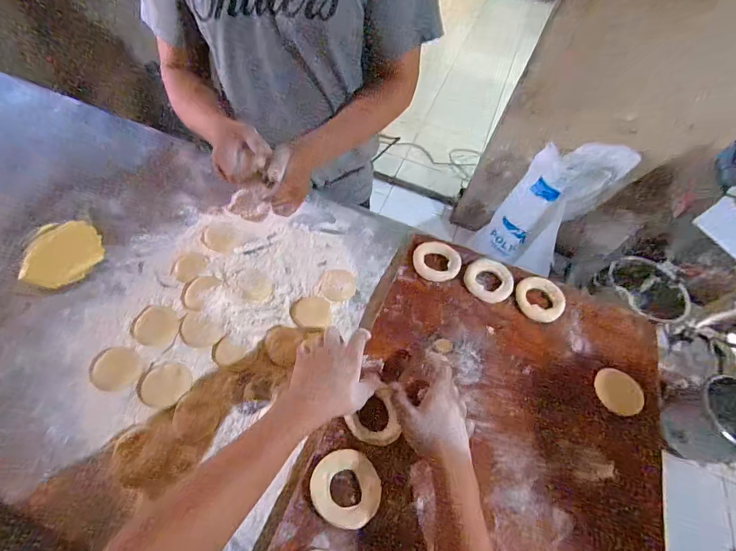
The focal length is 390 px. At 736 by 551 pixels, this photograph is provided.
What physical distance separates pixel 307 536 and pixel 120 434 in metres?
0.269

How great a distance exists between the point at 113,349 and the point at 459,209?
6.134 ft

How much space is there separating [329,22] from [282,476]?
681 millimetres

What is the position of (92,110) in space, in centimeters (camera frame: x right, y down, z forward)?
(-64.0, -38.2, 85.5)

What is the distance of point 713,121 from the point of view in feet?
4.622

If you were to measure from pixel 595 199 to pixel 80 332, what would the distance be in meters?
1.815

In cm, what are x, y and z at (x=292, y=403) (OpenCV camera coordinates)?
(-8.2, 13.9, 40.8)

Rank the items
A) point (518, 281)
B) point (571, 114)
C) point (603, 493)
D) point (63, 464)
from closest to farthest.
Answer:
1. point (63, 464)
2. point (603, 493)
3. point (518, 281)
4. point (571, 114)

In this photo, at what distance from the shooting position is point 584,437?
56.0 centimetres

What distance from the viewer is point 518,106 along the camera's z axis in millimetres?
1762

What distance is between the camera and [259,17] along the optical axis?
624 mm

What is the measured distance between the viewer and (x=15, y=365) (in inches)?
19.91

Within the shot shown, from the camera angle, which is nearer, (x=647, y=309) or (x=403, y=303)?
(x=403, y=303)

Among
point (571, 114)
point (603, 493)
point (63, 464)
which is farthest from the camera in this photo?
point (571, 114)

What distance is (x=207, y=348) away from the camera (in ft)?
1.821

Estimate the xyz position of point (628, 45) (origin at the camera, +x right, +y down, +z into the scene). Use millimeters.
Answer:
(930, -827, 1494)

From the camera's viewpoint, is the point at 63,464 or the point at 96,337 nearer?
the point at 63,464

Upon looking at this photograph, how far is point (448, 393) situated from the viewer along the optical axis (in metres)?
0.480

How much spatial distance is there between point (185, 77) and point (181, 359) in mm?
569

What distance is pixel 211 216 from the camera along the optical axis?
0.720 metres

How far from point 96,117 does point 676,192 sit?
6.221 feet

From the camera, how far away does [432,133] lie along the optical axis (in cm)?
249.7

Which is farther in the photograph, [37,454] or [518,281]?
[518,281]
